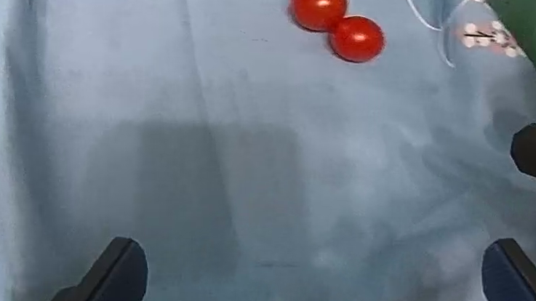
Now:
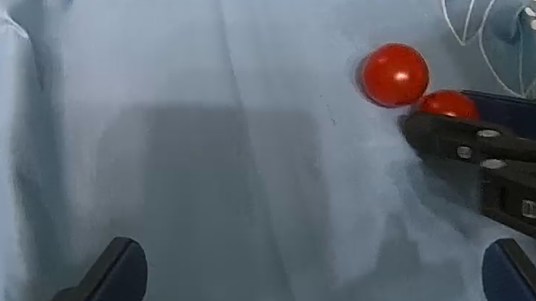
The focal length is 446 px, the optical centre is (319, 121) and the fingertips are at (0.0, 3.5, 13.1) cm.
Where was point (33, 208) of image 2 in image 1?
[20, 103]
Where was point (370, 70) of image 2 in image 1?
[297, 0]
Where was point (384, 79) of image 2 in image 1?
[309, 6]
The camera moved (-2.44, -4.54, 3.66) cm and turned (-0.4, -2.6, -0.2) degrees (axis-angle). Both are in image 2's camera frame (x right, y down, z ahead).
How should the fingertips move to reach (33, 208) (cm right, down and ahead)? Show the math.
Match in image 1: (20, 103)
Lens distortion: too large to triangulate
Estimated depth: about 12.2 cm
Right of the camera: about -9.4 cm
Down from the camera: about 2.8 cm
Offset = (right, down, depth) - fingertips = (-9.4, 2.8, 12.2) - (0.0, 3.5, 13.1) = (-9.4, -0.7, -0.9) cm
Between the fingers? no
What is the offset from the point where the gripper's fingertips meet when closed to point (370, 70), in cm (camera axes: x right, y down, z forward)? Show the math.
Match in image 1: (297, 0)
Lens distortion: small
Corrected for the turn = (297, 0) rotated by (0.4, 2.6, 0.2) degrees = (318, -3)
Parallax in y = -3 - 70 = -73 px
Pixels from centre = -3 - 121 = -124 px
Depth = (focal length * move down - pixels from centre * move ahead) / parallax = (446 * (-4.54) - (-124) * 3.66) / (-73) = (-2024.84 - (-453.84)) / (-73) = -1571 / (-73) = 21.5 cm
Right of the camera = (x - centre x) * depth / focal length = (370 - 319) * 21.5 / 446 = 2.5 cm
Down from the camera = (y - centre y) * depth / focal length = (70 - 121) * 21.5 / 446 = -2.5 cm
Offset = (right, down, depth) - fingertips = (2.5, -2.5, 21.5) - (0.0, 3.5, 13.1) = (2.5, -6.0, 8.4) cm
Between the fingers? no
